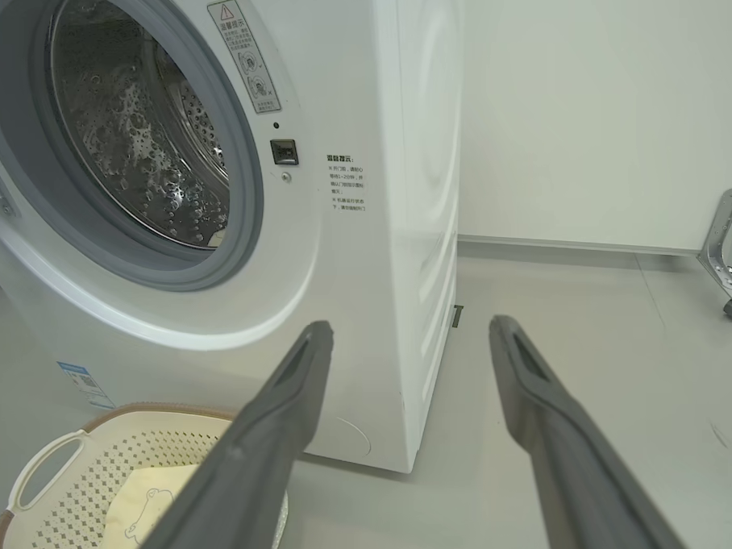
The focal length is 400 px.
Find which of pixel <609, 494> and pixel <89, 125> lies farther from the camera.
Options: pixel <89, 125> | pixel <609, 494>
pixel <89, 125>
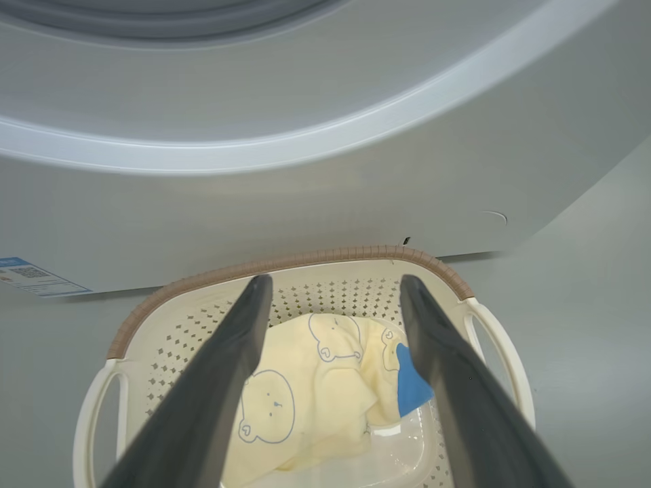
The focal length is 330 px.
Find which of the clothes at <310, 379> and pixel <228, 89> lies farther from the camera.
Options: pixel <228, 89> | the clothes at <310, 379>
the clothes at <310, 379>
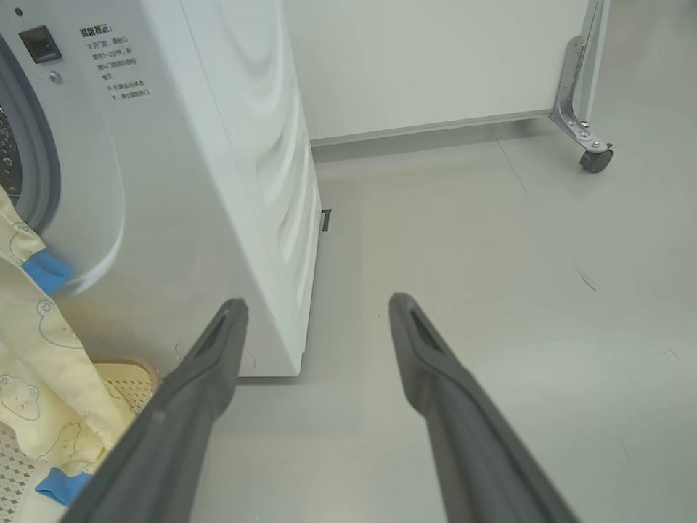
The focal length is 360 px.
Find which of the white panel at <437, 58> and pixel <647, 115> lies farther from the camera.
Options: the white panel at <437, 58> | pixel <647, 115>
pixel <647, 115>
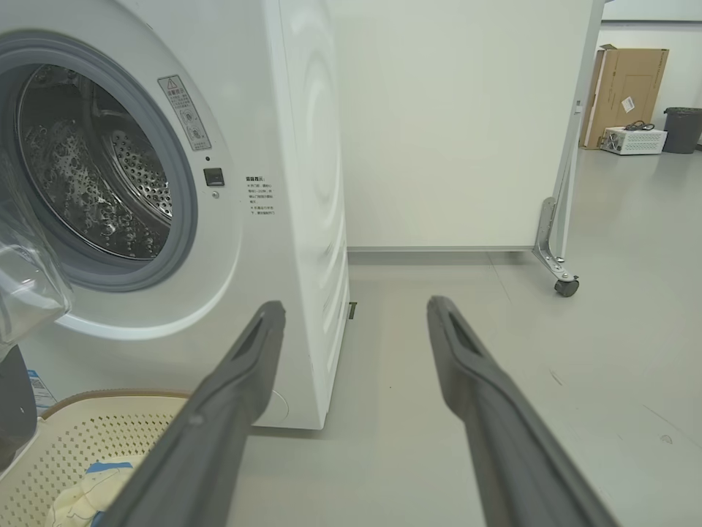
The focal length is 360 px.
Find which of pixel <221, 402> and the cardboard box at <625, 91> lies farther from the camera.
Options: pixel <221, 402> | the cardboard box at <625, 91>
the cardboard box at <625, 91>
